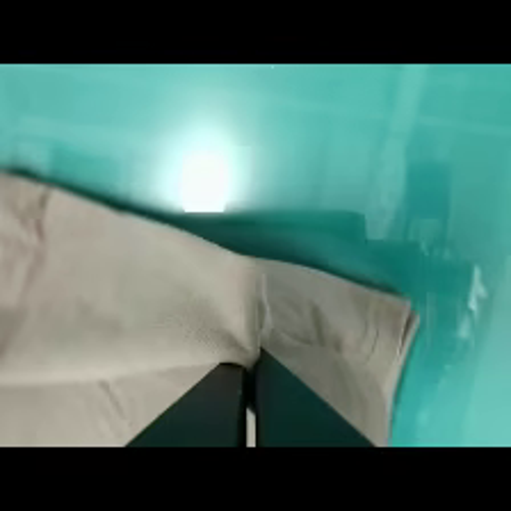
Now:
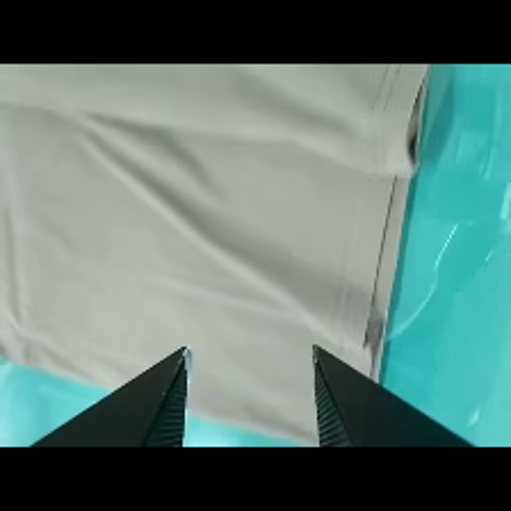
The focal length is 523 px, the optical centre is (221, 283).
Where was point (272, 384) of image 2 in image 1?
out of view
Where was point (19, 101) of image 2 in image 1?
out of view
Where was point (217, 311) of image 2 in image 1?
out of view
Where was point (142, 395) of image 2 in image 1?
on the gripper
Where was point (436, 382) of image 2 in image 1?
out of view
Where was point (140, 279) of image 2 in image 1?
out of view
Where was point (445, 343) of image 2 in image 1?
out of view
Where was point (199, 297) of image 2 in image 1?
out of view
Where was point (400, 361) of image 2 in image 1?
out of view
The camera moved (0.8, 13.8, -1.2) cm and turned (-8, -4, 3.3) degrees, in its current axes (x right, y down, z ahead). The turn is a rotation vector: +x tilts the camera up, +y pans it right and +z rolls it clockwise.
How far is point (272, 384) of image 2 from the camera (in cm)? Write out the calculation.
Match in image 1: out of view, so can't triangulate
Estimated depth ≈ 42.5 cm
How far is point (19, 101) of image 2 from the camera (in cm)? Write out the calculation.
Match in image 1: out of view, so can't triangulate
Estimated depth ≈ 42.2 cm
